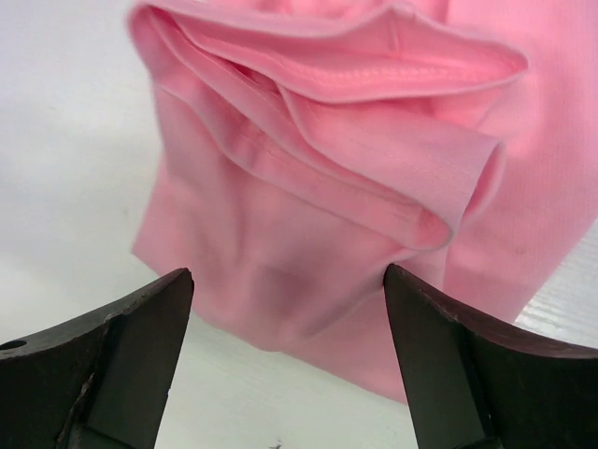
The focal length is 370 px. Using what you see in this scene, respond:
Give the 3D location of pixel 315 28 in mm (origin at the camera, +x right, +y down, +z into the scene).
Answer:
(6, -77, 142)

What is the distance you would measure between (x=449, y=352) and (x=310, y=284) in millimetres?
95

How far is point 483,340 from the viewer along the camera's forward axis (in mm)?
74

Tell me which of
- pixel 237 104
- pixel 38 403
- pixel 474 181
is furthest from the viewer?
pixel 237 104

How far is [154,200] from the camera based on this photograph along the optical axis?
214 mm

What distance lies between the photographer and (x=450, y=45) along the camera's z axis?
136 millimetres

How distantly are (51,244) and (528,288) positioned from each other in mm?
291

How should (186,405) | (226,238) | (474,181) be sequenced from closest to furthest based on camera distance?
(474,181) < (226,238) < (186,405)

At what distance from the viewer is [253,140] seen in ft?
0.541

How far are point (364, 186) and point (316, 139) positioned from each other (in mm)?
28

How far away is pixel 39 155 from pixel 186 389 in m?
0.184

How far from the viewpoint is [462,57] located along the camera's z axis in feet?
0.454

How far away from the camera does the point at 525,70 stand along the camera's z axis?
0.442ft

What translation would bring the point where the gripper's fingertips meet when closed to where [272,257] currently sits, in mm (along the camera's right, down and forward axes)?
(-8, -5, 27)

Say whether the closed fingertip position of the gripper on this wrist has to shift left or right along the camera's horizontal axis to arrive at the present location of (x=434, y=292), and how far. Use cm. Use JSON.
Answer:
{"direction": "right", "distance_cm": 4.5}

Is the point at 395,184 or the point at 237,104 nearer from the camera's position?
the point at 395,184

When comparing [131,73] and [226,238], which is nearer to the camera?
[226,238]

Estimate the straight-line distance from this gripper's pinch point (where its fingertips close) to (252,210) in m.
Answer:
0.040

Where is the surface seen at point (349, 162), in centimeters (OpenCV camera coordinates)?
(1.9, -2.5, 14.5)

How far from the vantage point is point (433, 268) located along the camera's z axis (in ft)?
0.524

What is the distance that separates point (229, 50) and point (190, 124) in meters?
0.036

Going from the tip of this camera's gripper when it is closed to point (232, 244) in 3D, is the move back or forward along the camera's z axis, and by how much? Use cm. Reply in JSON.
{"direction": "forward", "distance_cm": 3.1}

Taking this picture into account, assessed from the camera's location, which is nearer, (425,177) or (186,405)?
(425,177)

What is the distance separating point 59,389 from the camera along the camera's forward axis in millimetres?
67

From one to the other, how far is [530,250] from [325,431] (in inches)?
6.19

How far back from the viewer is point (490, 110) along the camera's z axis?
0.148m

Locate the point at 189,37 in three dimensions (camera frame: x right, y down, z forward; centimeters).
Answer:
(-4.7, -7.9, 15.3)
